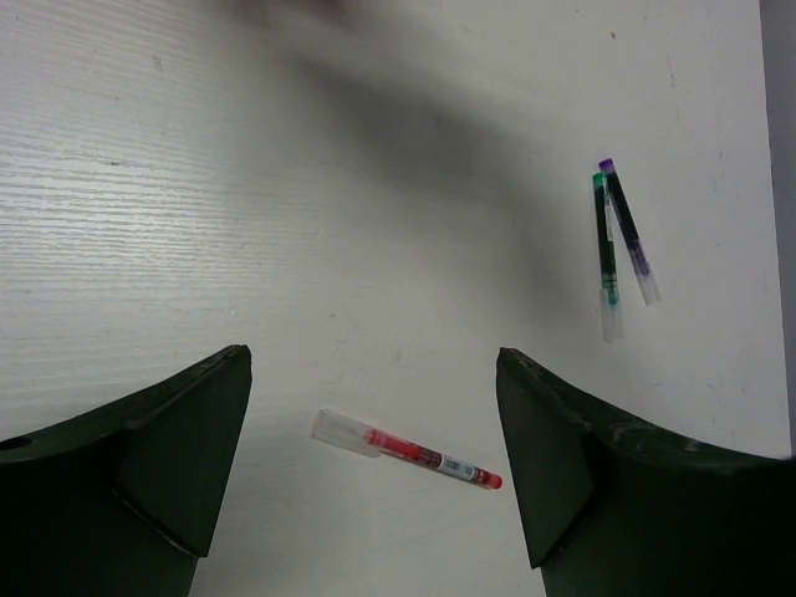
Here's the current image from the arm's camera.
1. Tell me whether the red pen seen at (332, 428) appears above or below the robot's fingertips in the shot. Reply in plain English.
In the shot, the red pen seen at (332, 428) is below the robot's fingertips.
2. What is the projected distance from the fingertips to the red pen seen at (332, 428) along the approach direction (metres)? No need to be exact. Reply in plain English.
The gripper's remaining advance to be level with the red pen is 0.03 metres.
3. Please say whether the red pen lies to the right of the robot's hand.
no
